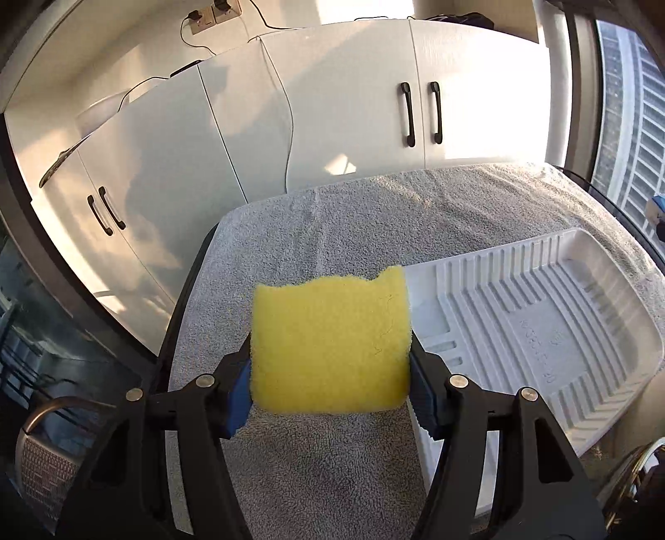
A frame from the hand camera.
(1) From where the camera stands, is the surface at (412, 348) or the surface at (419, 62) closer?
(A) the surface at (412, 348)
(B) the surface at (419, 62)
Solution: (A) the surface at (412, 348)
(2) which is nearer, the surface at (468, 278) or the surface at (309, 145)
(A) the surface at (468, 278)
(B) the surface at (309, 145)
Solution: (A) the surface at (468, 278)
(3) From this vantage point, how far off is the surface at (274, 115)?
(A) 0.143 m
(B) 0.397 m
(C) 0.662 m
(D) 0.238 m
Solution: (B) 0.397 m
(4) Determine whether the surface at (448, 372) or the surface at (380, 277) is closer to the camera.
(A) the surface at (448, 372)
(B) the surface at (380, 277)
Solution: (A) the surface at (448, 372)
